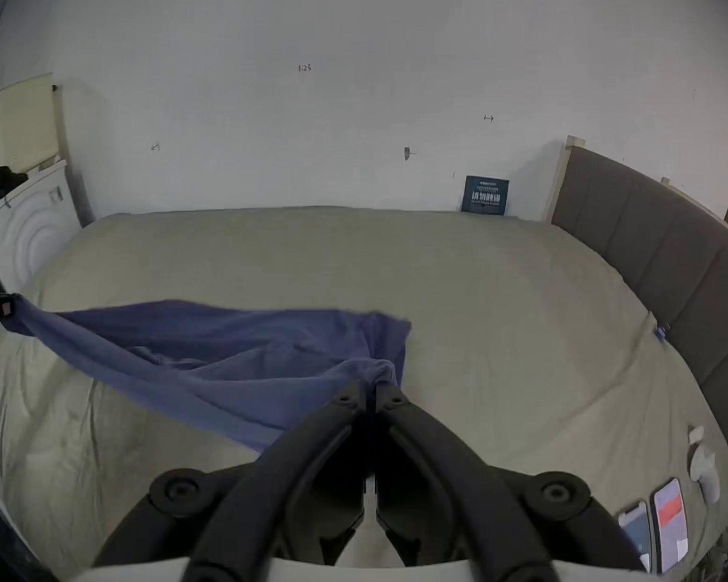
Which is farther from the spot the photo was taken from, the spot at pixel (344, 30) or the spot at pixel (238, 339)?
The spot at pixel (344, 30).
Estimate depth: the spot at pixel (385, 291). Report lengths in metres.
0.511 m.
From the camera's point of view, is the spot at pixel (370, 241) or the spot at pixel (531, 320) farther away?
The spot at pixel (370, 241).
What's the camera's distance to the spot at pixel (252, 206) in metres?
0.922 m.
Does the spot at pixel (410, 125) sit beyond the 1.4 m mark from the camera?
No.
